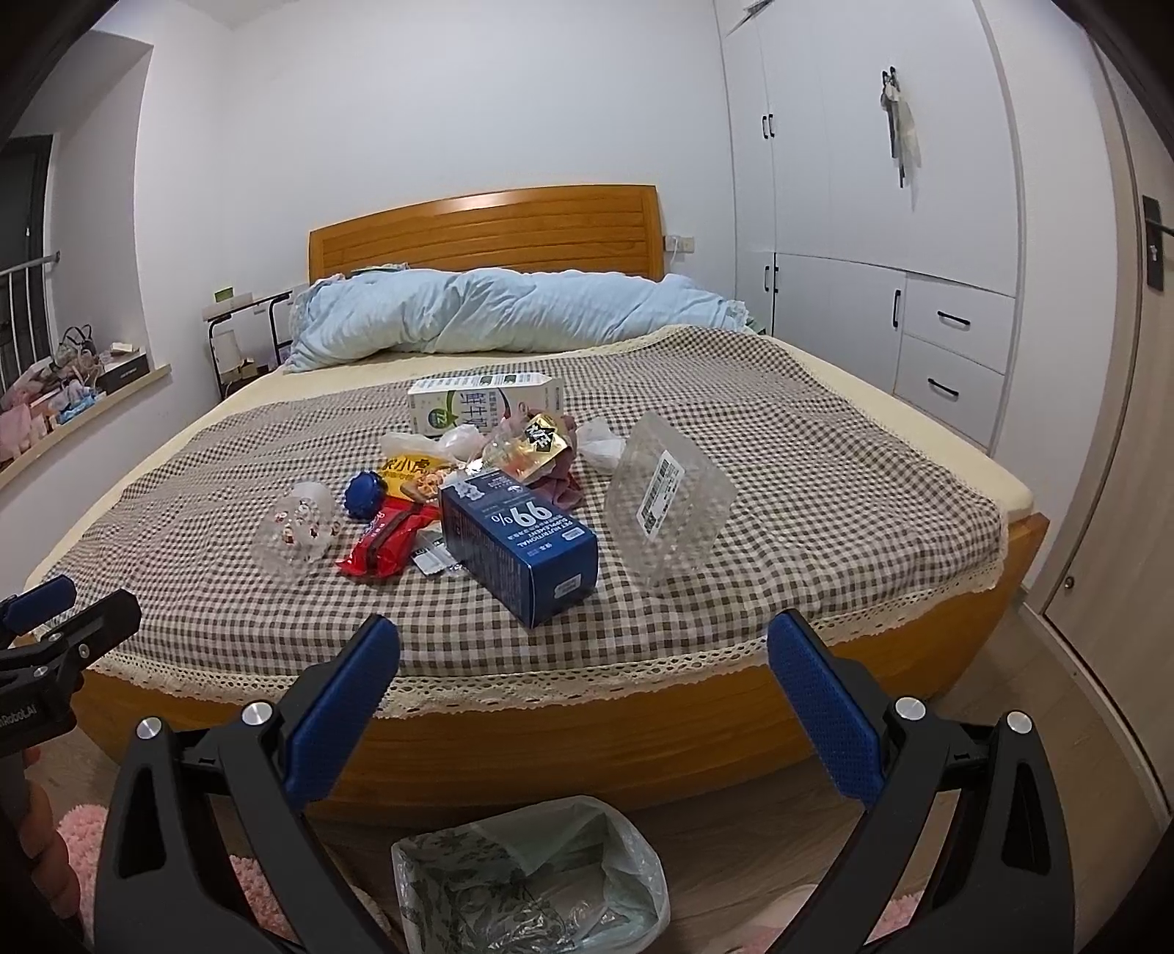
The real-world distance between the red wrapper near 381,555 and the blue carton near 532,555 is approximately 15.9cm.
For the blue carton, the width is 8.6cm.
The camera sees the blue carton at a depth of 31.5cm.
